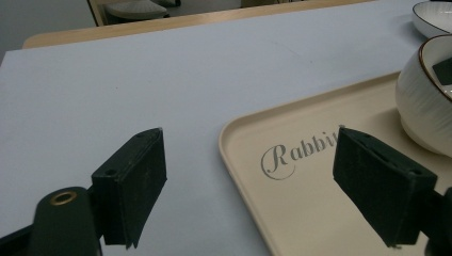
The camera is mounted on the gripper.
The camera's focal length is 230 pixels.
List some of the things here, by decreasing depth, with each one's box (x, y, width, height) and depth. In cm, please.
- beige tray: [219, 74, 233, 182], 20.1 cm
- white bowl: [396, 34, 56, 123], 17.4 cm

